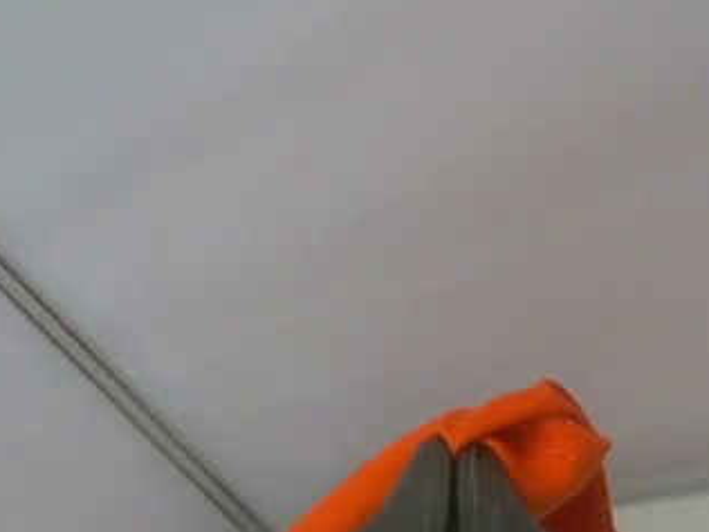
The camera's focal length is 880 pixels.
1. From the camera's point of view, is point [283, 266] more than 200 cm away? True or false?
false
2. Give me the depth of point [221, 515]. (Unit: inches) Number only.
47.5
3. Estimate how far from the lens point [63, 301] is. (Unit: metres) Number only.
1.066
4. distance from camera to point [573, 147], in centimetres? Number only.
71.4
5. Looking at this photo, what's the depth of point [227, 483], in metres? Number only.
1.166
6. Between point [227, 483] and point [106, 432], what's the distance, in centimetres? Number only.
16.8
